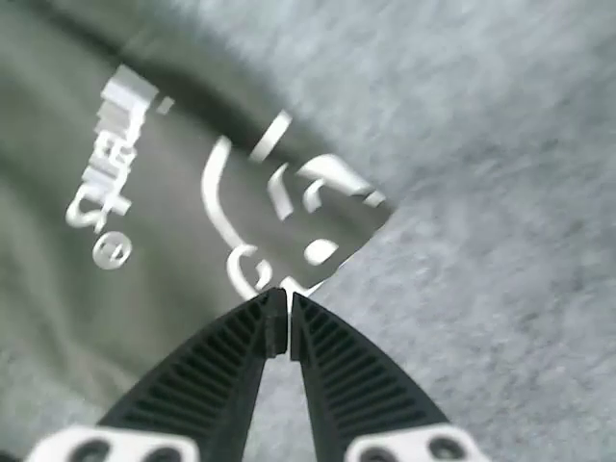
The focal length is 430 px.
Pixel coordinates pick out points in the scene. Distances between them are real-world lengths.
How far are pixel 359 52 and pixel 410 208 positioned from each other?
0.063 m

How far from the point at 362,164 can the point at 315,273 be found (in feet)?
0.177

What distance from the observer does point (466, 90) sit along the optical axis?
157 mm

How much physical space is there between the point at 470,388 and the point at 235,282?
130mm

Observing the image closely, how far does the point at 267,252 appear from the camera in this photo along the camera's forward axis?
0.188 m

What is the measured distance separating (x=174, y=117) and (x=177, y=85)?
0.012 meters

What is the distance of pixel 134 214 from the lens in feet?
0.594

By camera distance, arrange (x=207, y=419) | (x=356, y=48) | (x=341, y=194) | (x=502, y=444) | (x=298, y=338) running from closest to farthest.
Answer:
(x=207, y=419) < (x=298, y=338) < (x=356, y=48) < (x=341, y=194) < (x=502, y=444)

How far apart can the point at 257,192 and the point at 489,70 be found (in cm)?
9.7

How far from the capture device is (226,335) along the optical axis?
0.360 feet

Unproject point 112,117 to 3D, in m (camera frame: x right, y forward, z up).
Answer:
(-0.077, 0.163, 0.043)

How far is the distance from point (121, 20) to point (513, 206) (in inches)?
6.35

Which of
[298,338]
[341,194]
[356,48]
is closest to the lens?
[298,338]

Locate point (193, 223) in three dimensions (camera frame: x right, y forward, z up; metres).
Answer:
(-0.052, 0.183, 0.003)

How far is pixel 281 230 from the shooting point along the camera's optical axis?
0.183 m

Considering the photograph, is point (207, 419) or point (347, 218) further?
point (347, 218)

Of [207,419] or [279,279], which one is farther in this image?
[279,279]

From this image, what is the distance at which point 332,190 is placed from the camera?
0.175 m

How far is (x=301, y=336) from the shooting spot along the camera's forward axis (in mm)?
116

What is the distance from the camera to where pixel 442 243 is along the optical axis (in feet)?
0.607

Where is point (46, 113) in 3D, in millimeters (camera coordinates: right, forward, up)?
(-101, 163, 44)

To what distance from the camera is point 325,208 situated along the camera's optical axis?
17.8 cm
